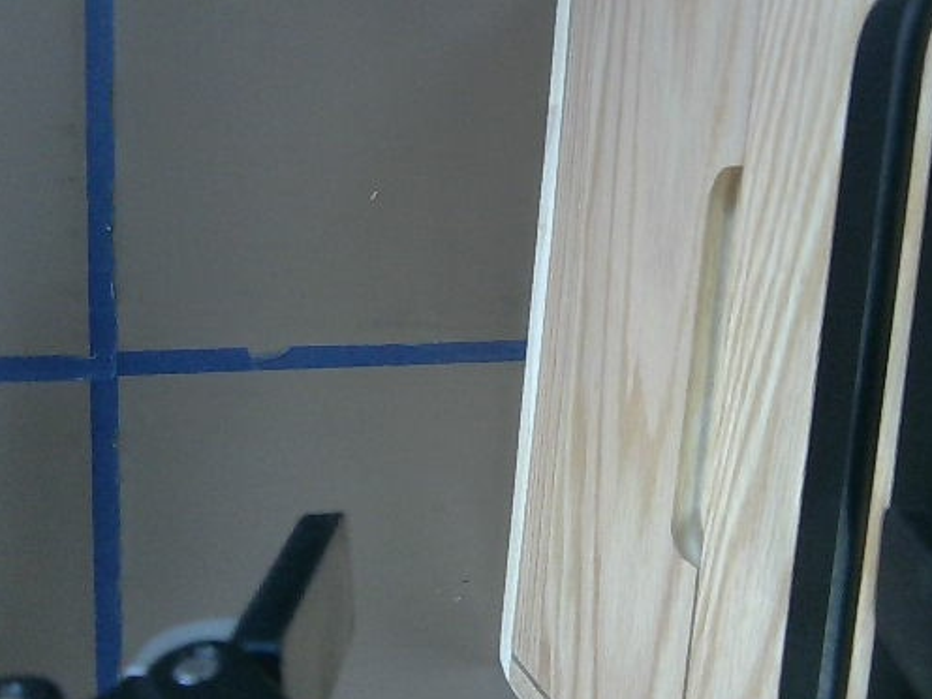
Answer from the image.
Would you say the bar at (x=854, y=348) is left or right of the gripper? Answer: right
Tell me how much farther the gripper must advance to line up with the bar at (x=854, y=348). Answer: 13mm
